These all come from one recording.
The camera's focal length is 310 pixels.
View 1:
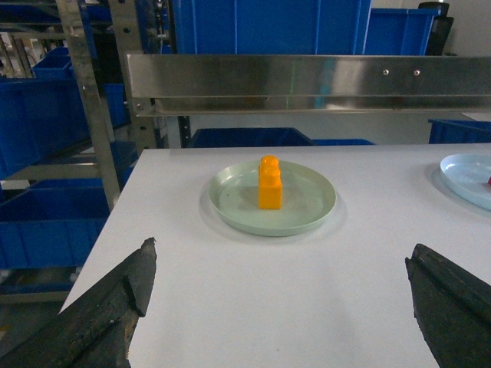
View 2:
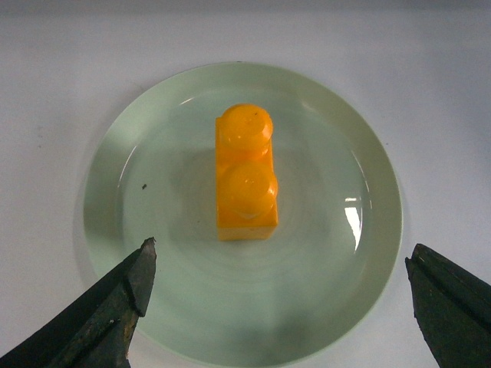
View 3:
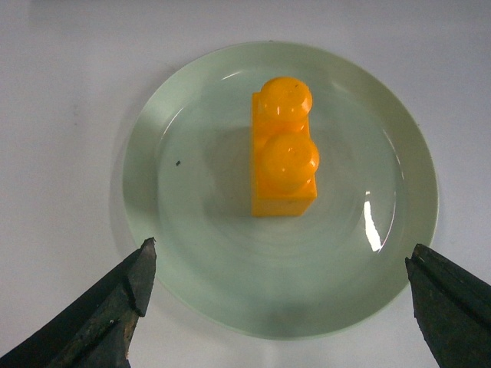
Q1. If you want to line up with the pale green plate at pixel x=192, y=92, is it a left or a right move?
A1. left

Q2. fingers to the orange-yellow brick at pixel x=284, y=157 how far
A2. 5.7 centimetres

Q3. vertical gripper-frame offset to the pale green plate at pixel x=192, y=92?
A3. 2.1 centimetres up

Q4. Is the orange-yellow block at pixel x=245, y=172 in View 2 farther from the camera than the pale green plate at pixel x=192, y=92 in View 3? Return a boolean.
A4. false

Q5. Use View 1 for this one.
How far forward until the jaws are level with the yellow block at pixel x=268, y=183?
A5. 26.9 centimetres

